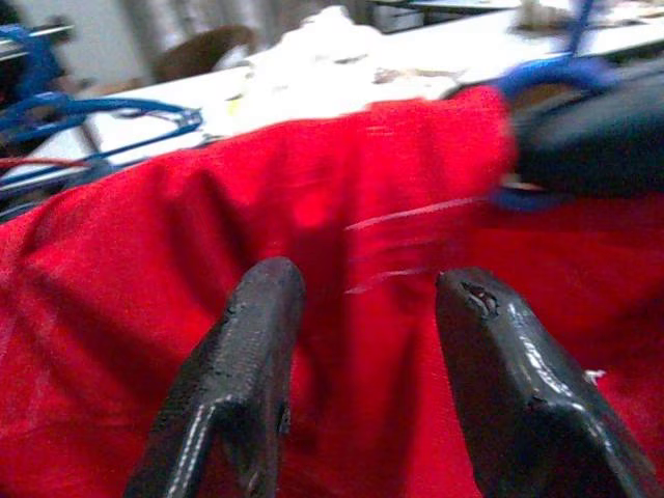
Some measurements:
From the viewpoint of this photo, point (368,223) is 11 centimeters away.
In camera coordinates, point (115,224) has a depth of 12 centimeters.
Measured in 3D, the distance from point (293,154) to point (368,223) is 3 centimeters.
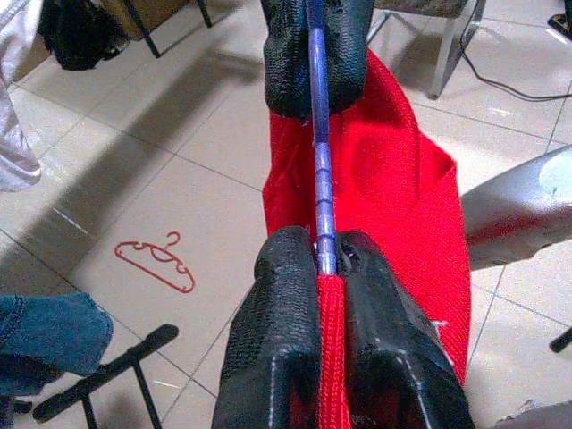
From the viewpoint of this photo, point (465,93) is 116 centimeters away.
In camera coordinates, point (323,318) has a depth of 7 centimeters.
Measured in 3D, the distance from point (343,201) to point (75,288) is 110 centimeters.
